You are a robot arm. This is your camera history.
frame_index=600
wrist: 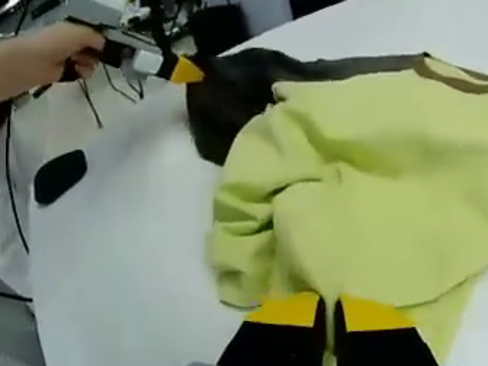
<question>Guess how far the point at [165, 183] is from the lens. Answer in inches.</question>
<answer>Somewhere near 11.8 in.</answer>
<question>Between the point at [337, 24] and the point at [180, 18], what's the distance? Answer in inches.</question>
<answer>Around 160.9 in, point to point.</answer>
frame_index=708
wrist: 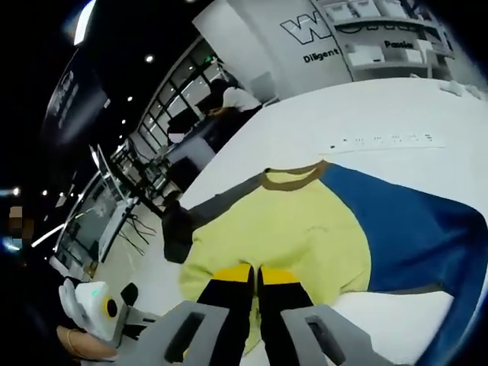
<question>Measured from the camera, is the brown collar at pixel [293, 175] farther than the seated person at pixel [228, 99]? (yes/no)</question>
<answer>no</answer>
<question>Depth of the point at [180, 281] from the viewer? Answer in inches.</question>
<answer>Approximately 7.6 in.</answer>
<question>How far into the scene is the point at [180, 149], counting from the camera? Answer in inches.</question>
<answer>84.6 in from the camera.</answer>
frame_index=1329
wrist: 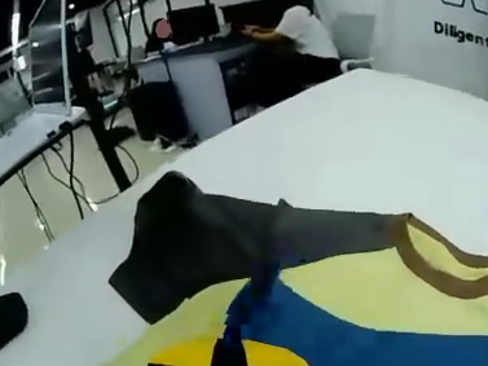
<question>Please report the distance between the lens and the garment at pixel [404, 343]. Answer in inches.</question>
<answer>Around 5.8 in.</answer>
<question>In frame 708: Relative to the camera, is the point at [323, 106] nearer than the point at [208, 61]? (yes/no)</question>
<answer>yes</answer>
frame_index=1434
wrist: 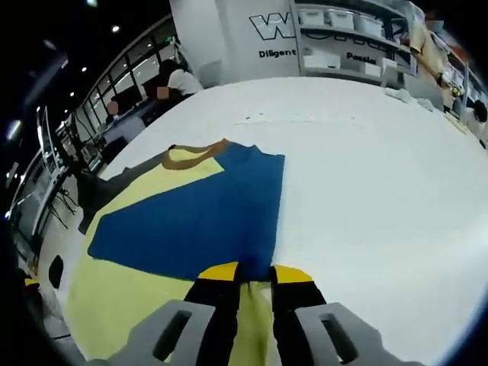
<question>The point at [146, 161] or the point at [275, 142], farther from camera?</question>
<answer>Probably the point at [146, 161].</answer>
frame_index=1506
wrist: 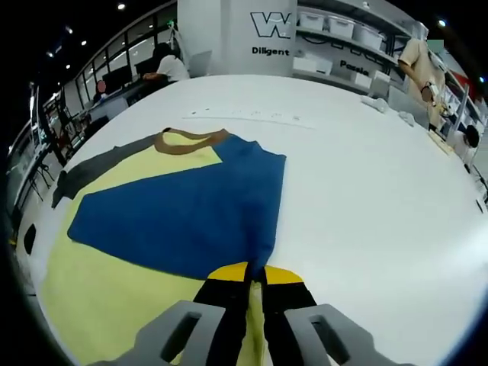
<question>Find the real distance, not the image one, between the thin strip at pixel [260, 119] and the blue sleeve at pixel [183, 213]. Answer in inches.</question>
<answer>It's about 9.4 in.</answer>
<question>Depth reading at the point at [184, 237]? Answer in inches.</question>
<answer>The camera is 5.2 in from the point at [184, 237].</answer>
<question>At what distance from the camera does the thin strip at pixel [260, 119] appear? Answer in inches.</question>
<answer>11.7 in from the camera.</answer>
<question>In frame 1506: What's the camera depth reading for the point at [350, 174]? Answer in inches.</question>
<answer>I'd estimate 7.8 in.</answer>
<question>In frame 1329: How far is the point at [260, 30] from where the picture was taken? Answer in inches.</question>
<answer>Estimated at 73.2 in.</answer>
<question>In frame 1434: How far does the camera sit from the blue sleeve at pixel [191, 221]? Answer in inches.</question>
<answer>6.3 in from the camera.</answer>
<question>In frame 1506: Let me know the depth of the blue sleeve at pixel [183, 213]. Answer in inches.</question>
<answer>5.8 in from the camera.</answer>
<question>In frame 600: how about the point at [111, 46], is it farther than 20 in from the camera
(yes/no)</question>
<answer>no</answer>
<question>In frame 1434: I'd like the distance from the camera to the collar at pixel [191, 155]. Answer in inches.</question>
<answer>Roughly 10.0 in from the viewpoint.</answer>
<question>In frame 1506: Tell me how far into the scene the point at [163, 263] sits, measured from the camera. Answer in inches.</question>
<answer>Roughly 4.6 in.</answer>
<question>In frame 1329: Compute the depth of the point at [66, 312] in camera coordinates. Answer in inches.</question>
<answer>Its depth is about 8.5 in.</answer>
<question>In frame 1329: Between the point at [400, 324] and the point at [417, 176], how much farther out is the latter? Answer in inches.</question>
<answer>The point at [417, 176] is farther by 5.9 in.</answer>
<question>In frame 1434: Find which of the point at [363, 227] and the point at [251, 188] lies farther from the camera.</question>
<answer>Probably the point at [251, 188].</answer>
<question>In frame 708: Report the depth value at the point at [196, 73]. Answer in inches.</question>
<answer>107.8 in from the camera.</answer>
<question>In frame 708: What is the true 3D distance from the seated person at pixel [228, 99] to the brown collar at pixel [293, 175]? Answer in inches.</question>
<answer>Looks like 71.9 in.</answer>
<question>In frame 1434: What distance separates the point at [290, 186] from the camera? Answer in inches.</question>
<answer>Estimated at 6.8 in.</answer>
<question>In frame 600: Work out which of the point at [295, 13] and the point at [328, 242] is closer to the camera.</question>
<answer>The closer one is the point at [328, 242].</answer>
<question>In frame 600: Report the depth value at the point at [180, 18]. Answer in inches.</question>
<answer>152.7 in.</answer>
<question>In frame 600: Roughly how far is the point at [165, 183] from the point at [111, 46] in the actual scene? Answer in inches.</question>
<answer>Close to 5.6 in.</answer>
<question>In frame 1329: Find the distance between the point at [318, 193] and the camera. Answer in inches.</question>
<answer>It's about 12.3 in away.</answer>
